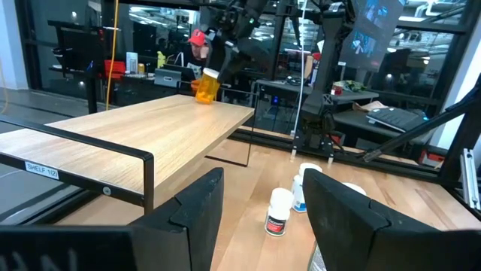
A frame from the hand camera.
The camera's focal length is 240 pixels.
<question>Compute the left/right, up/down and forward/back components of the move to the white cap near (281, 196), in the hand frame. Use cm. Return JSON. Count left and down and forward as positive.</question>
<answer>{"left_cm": -4.7, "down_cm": 15.1, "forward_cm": 21.7}</answer>
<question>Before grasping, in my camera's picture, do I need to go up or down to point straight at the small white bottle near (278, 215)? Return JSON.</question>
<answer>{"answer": "down"}</answer>
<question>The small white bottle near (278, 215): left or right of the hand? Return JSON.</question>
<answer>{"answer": "right"}</answer>
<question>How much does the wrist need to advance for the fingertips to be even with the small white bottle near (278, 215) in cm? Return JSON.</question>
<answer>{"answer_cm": 20.9}</answer>
